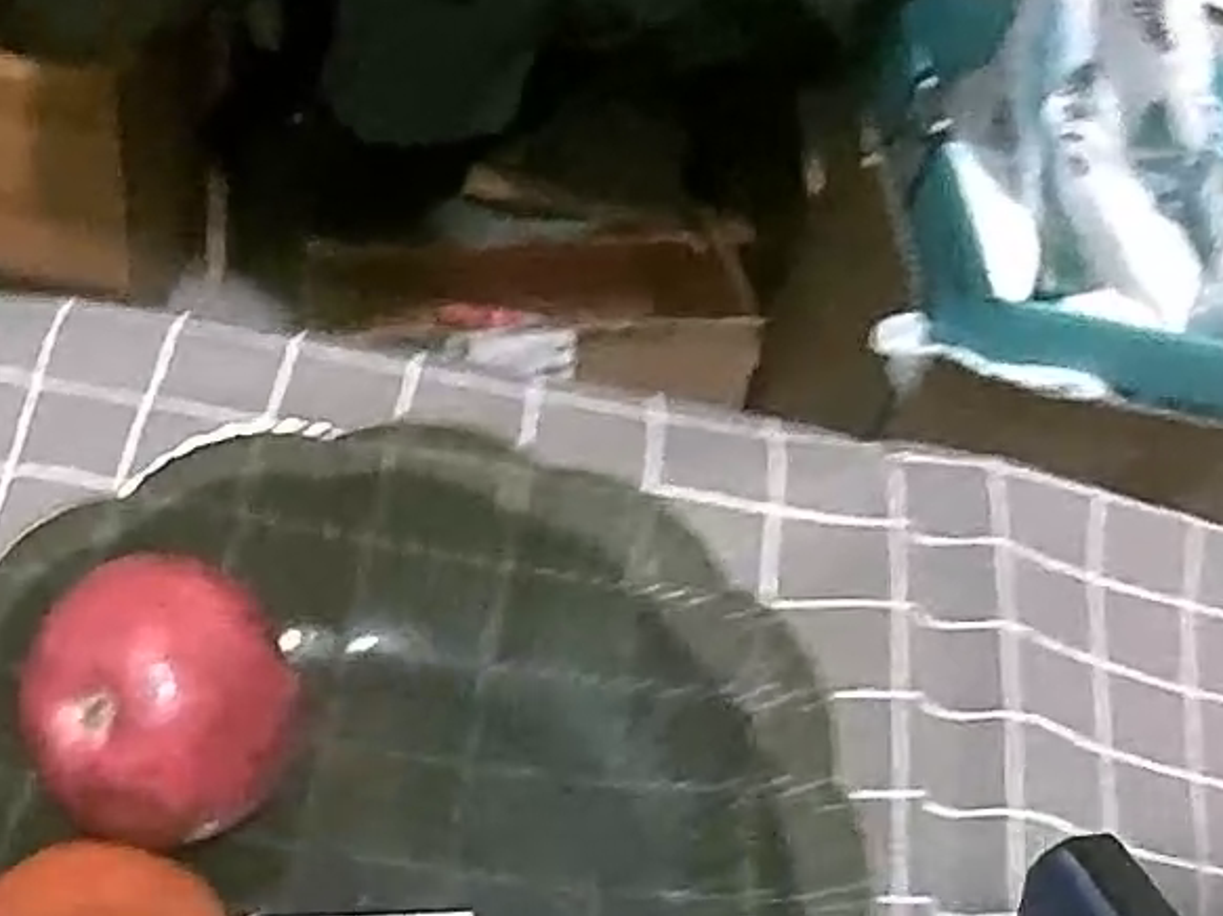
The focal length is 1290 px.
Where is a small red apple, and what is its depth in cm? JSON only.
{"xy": [154, 677], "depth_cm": 29.7}
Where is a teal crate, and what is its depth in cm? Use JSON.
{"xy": [948, 32], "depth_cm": 66.5}
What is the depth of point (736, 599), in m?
0.342
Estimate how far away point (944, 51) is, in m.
0.670
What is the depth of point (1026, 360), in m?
0.552
